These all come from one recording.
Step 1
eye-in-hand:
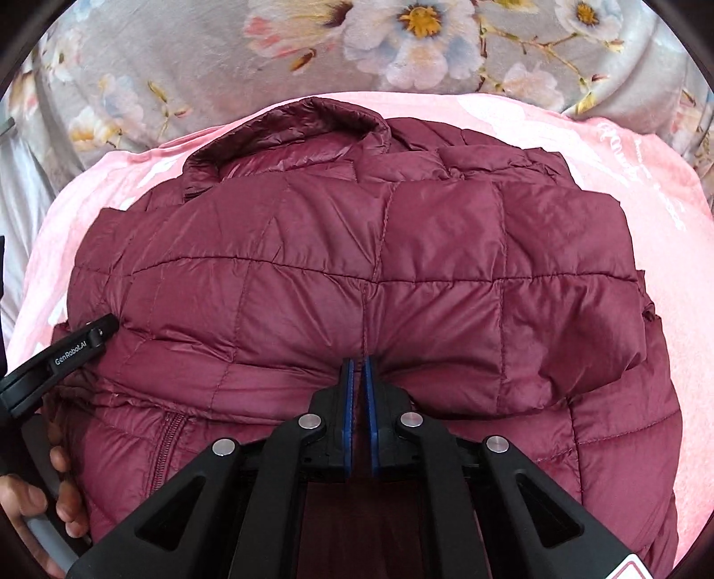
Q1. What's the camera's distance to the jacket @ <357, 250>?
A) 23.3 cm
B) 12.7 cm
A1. B

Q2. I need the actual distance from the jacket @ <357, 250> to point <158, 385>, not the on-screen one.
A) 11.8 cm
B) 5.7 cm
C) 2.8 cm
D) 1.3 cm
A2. A

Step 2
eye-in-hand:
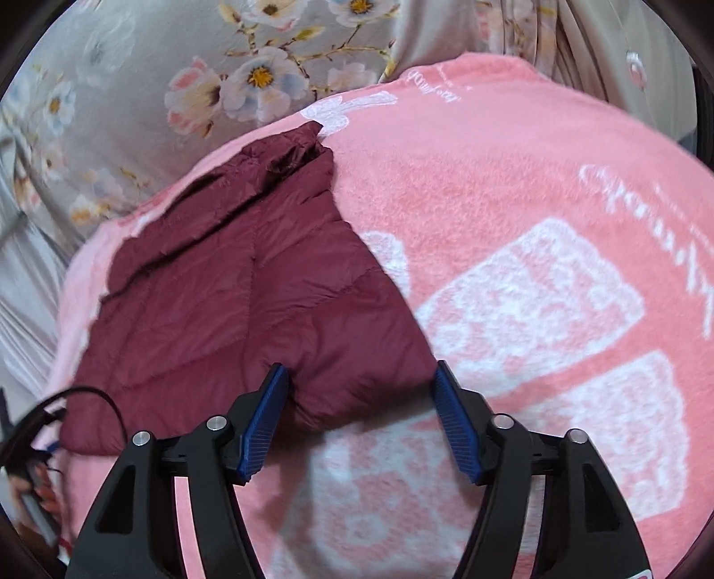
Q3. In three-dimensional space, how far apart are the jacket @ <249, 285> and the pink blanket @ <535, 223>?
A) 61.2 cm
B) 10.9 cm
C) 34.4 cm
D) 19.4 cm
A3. D

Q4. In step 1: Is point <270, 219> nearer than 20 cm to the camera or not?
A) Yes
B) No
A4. A

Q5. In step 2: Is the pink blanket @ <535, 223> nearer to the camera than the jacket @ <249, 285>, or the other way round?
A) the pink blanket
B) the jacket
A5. A

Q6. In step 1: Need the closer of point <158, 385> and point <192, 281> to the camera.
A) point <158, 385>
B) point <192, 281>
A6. A

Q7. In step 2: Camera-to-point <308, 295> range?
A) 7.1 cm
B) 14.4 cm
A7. B

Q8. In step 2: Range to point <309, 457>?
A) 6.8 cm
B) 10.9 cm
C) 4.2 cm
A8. B

